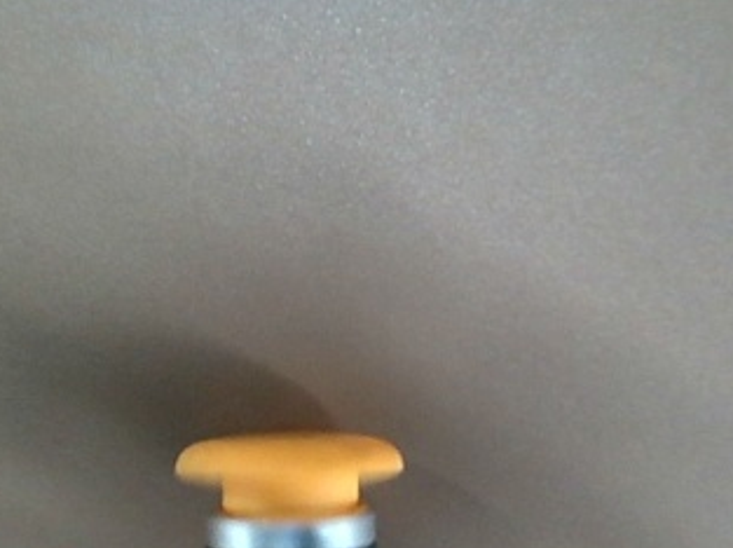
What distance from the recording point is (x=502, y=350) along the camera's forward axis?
0.17 m

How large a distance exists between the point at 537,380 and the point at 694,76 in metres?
0.06

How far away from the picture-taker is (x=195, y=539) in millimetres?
172

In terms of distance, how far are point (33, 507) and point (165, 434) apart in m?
0.03

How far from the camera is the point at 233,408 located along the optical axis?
0.558 ft

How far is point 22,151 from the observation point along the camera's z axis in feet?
0.54

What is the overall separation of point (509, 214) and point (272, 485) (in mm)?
67

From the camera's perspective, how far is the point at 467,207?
16.8 cm

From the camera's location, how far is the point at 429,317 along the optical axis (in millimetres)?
170

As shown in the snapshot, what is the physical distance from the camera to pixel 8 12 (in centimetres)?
16.4

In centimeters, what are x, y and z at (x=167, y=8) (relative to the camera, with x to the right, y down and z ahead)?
(-3.5, -4.6, 16.5)

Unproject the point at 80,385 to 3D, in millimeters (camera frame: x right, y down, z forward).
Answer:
(-54, 21, 169)

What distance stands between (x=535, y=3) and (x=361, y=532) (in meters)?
0.10

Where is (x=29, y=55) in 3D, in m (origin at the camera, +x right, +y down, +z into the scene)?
(-0.059, -0.038, 0.165)

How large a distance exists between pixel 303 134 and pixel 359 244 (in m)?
0.02

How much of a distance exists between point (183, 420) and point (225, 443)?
3.1cm

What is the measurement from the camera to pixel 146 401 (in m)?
0.17

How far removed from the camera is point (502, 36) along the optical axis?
16.6 centimetres
